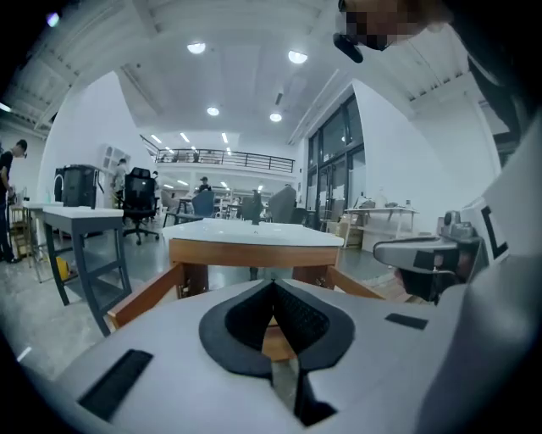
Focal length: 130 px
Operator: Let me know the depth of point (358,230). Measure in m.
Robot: 2.21 m
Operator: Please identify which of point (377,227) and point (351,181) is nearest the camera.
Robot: point (377,227)
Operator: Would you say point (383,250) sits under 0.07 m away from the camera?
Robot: no
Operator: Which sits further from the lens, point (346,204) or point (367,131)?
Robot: point (346,204)
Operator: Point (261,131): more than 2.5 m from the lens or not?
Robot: yes
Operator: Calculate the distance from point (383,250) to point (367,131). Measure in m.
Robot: 3.62 m
